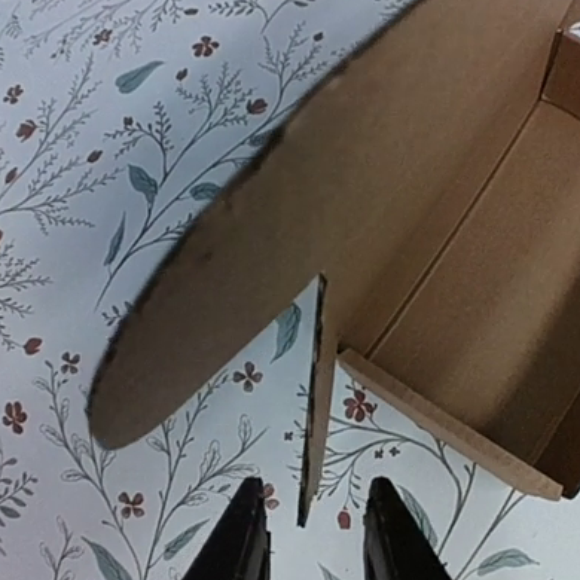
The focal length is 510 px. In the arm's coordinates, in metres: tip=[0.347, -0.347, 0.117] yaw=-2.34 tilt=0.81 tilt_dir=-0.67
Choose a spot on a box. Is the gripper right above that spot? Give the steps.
Box: pixel (490, 192)
Spot straight below the gripper: (344, 464)
Offset right in the image ≈ 0.071 m
Offset up in the image ≈ 0.120 m
Image right, in the arm's axes = (cos(yaw), sin(yaw)) = (cos(-2.34), sin(-2.34)) = (-0.696, -0.718)
Image up, in the arm's axes = (-sin(yaw), cos(yaw)) = (0.718, -0.696)
Move = offset right · image right + offset up · image up = 0.071 · (-0.696, -0.718) + 0.120 · (0.718, -0.696) = (0.037, -0.134) m
Goal = tip + move = (0.347, -0.347) + (0.037, -0.134) = (0.384, -0.481) m
Distance to move = √(0.037² + (-0.134)²) = 0.139 m
Lined up (within 0.02 m)? 0.139 ≥ 0.02, so no
